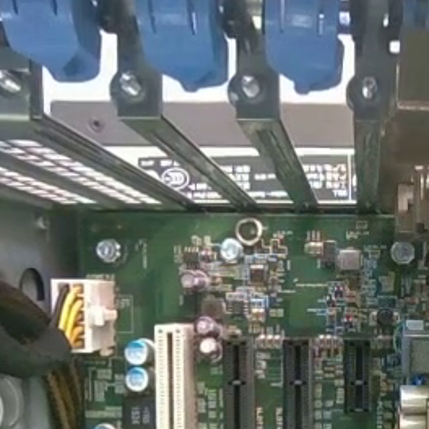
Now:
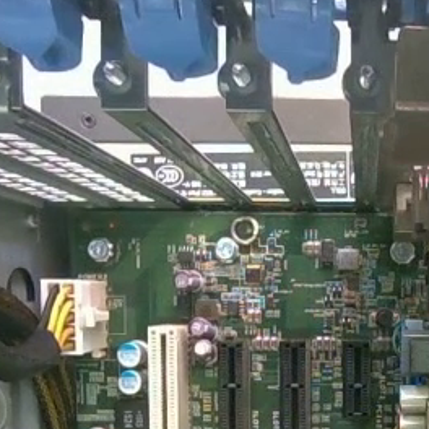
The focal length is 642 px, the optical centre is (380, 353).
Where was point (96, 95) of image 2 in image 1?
[110, 102]
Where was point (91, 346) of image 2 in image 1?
[100, 345]
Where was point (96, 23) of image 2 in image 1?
[113, 37]
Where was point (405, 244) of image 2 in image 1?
[405, 245]
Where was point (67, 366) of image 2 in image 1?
[76, 364]
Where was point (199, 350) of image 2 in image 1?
[204, 348]
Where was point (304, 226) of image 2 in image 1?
[307, 227]
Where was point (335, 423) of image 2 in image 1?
[337, 419]
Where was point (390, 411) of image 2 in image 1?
[391, 408]
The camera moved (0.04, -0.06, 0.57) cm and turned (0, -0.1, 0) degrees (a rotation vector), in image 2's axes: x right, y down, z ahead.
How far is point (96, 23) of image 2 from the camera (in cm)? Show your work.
Match in image 1: (113, 37)
Lens distortion: too large to triangulate
Estimated depth: about 9.9 cm
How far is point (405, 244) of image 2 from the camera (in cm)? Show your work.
Match in image 1: (405, 245)
Lens distortion: small
Corrected for the turn = (405, 245) rotated by (0, 0.1, 0) degrees = (406, 245)
Shift in x = 406 - 405 = 1 px, too small to triangulate
Estimated depth: about 21.4 cm
